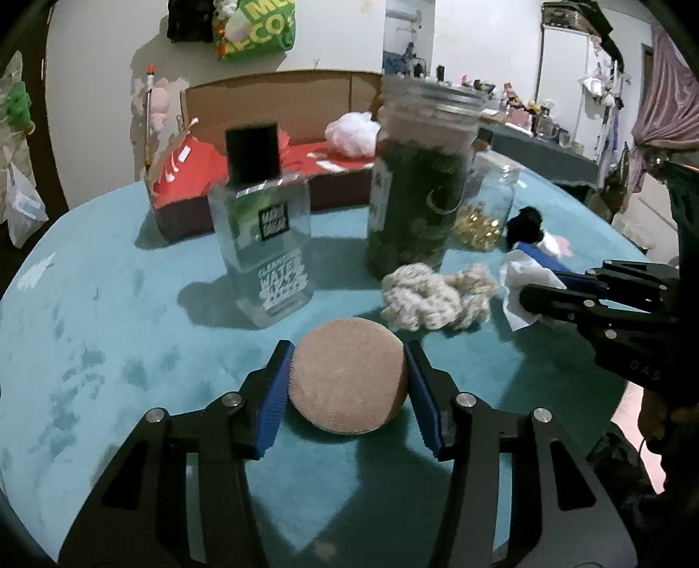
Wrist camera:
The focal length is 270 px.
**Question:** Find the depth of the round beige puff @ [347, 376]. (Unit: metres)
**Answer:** 0.104 m

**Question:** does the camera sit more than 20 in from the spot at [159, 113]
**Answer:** Yes

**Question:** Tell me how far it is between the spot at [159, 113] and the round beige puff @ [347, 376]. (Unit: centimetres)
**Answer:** 123.1 cm

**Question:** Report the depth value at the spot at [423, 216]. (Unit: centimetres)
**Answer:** 14.1 cm

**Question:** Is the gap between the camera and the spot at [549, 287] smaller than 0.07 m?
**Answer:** No

